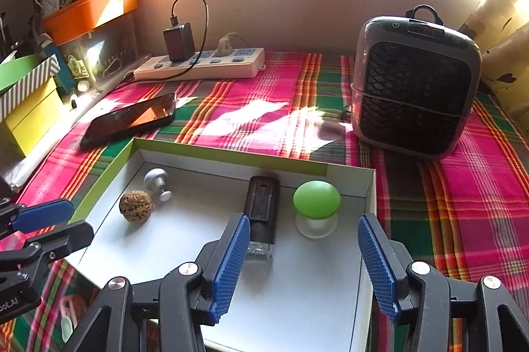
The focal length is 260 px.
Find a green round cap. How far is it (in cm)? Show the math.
Position in the image: (315, 199)
Edges: (293, 200), (340, 200)
Size in the image = 340 - 293 = 47 px
Physical size ~ 3.3 cm
Distance = focal length * physical size / size in the image = 260 * 3.3 / 47 = 18.3 cm
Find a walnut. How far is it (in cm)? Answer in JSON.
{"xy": [134, 203], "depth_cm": 17.9}
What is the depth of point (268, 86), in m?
0.367
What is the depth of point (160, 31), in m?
0.511
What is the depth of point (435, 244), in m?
0.178
